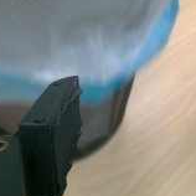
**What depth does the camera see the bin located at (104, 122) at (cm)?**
29.6 cm.

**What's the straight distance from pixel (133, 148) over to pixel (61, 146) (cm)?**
26.6 cm.

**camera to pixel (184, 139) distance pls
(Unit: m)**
0.344 m.

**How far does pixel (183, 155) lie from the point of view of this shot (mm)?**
332 mm.

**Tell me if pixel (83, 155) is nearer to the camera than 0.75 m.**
Yes.

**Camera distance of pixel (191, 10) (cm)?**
49.4 cm.

